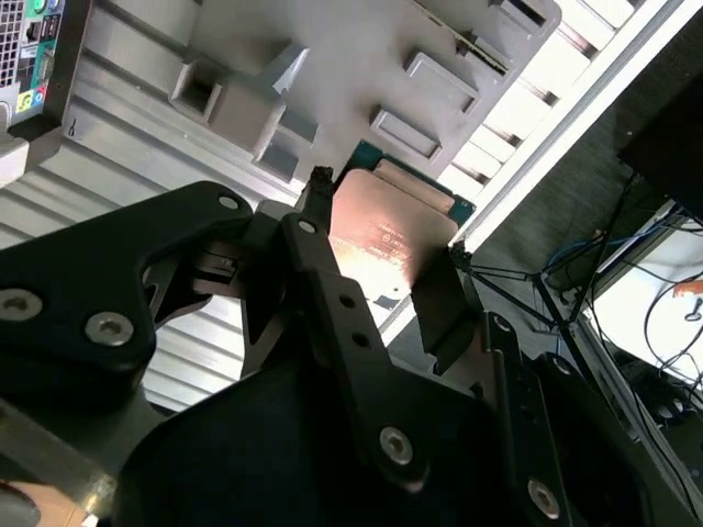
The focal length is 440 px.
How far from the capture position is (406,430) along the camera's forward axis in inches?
2.57

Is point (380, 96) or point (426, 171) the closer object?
point (380, 96)

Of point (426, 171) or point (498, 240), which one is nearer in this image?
point (426, 171)

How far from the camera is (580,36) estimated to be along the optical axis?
304mm

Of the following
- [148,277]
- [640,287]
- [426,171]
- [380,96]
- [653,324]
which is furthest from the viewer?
[653,324]

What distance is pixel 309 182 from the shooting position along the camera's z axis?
0.446ft

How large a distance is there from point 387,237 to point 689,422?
2.106 metres

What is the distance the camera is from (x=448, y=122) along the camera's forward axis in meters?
0.332

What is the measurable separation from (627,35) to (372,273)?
0.290 metres

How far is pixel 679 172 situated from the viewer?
999 millimetres

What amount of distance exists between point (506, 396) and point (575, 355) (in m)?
1.093

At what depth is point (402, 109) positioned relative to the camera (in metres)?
0.329

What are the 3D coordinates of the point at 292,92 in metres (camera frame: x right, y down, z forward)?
(-0.042, -0.126, 0.325)

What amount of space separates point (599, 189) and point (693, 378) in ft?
2.737

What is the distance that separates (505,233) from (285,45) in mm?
1177

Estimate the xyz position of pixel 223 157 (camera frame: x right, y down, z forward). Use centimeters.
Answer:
(-10.5, -8.7, 36.2)

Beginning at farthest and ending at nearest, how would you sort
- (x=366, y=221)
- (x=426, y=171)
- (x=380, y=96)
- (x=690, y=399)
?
1. (x=690, y=399)
2. (x=426, y=171)
3. (x=380, y=96)
4. (x=366, y=221)

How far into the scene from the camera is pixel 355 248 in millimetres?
145

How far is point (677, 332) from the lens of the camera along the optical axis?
1.395 m

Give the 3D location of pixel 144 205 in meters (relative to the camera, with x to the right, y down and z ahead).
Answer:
(-0.042, -0.011, 0.089)

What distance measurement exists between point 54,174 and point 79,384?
396 mm

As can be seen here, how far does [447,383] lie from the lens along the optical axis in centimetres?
9.1

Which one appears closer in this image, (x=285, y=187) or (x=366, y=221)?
(x=366, y=221)
